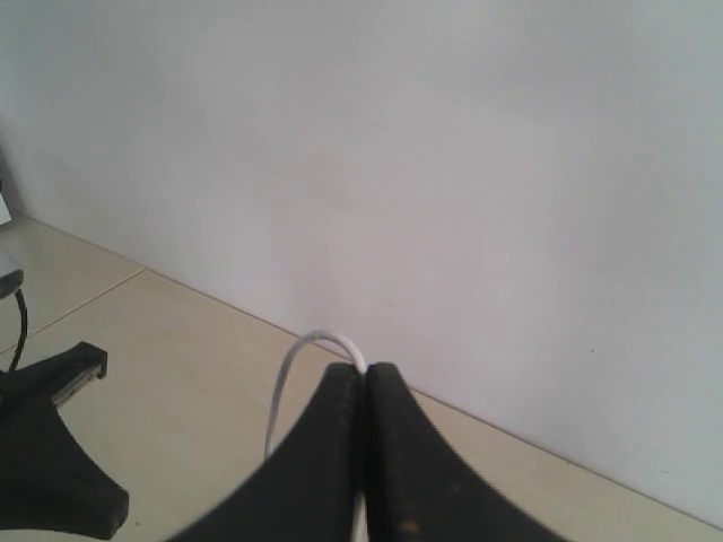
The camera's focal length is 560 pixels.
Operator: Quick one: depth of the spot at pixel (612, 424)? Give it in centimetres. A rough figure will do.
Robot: Somewhere near 58 centimetres.
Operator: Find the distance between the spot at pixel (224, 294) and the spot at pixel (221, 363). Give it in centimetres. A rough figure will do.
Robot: Close to 14 centimetres.
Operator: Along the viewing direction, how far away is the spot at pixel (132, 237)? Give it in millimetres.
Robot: Estimated at 1012 millimetres.
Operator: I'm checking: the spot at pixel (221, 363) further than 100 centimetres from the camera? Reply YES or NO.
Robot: NO
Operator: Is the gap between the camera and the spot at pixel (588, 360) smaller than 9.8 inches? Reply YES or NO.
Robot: NO
